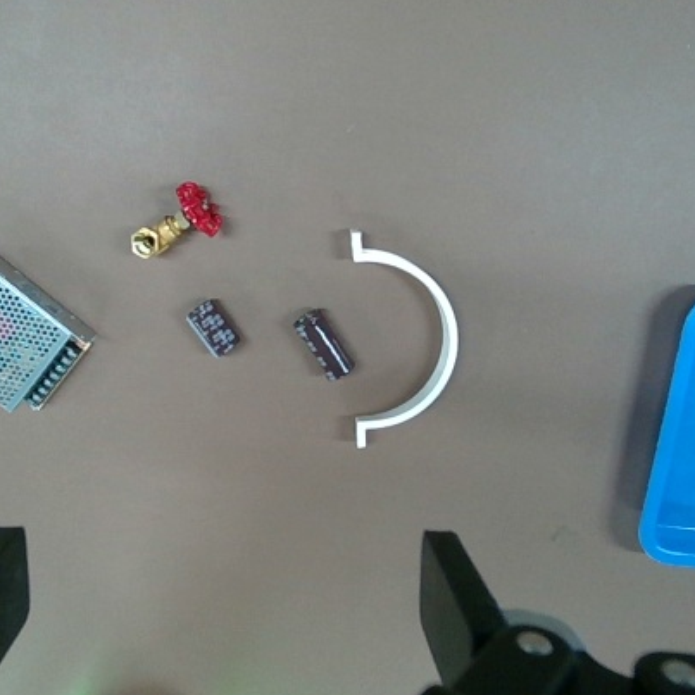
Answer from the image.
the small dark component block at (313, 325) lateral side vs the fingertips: Right.
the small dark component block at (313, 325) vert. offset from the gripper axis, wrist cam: Up 15 mm.
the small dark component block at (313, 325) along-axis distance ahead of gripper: 429 mm.
